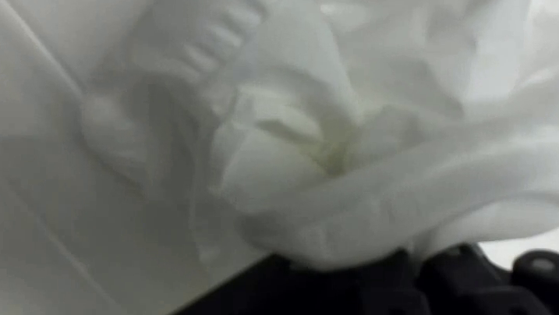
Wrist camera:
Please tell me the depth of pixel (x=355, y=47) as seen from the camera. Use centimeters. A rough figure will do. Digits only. 14
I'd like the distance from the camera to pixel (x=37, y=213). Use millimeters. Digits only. 193
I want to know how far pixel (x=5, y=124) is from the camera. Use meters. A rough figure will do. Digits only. 0.19
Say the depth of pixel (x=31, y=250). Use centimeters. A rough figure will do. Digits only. 19
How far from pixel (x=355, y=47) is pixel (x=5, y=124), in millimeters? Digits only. 117
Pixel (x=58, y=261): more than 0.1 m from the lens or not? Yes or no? Yes
